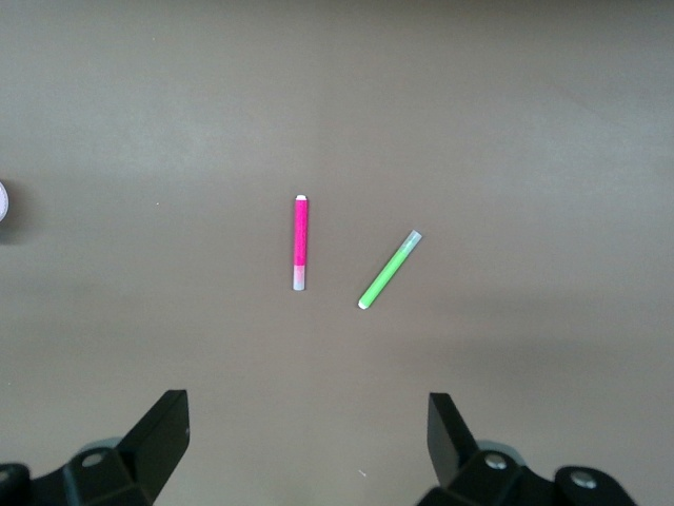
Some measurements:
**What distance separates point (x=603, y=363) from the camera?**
23.6 inches or so.

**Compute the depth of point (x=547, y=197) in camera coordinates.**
22.3 inches.

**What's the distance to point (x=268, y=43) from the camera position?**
21.4 inches.

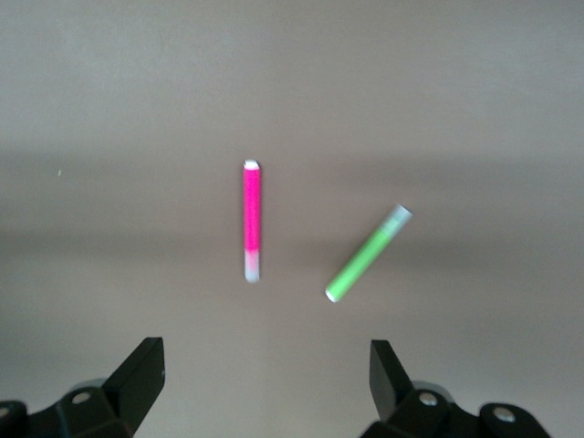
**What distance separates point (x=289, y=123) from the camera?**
14.0 inches or so.

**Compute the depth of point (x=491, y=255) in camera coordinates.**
15.8 inches.

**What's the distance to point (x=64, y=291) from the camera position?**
16.4 inches.

